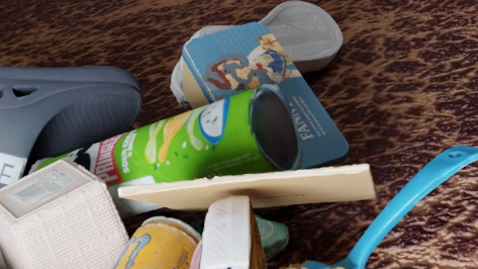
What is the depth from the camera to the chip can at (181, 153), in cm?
74.7
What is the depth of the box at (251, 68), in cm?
79.5
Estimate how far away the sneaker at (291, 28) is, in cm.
101.2
